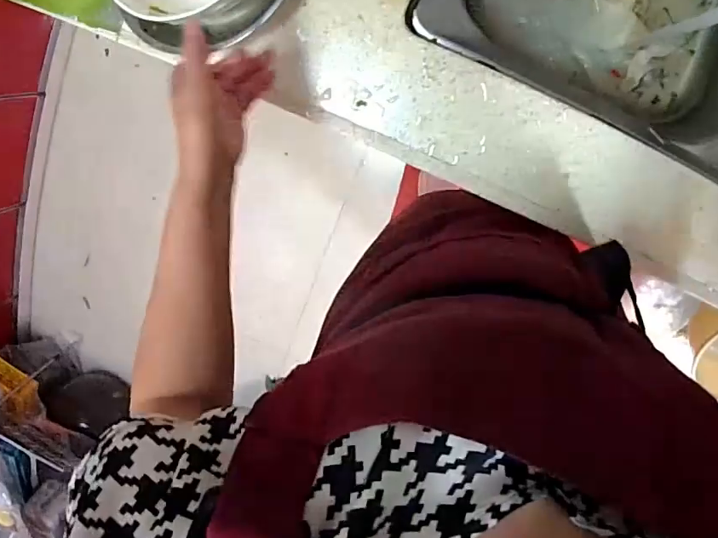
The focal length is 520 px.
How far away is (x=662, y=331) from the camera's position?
1023mm

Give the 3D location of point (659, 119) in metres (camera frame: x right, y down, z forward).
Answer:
(0.369, -0.177, 0.545)

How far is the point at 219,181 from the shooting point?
0.387 meters

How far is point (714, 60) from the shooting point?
52.6 centimetres

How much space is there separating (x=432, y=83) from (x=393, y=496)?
0.379m

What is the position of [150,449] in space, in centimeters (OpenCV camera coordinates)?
(-9.3, 8.2, 21.0)

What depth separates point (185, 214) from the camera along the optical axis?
368mm

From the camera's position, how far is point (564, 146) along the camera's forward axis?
44.8 cm

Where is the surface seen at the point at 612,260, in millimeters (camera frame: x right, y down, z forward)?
(194, -3, 369)

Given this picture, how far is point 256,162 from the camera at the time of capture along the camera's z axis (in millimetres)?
1346

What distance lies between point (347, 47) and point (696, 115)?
0.455m

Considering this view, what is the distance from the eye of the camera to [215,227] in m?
0.386

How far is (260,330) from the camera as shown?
1.666 metres

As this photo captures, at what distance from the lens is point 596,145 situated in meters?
0.439
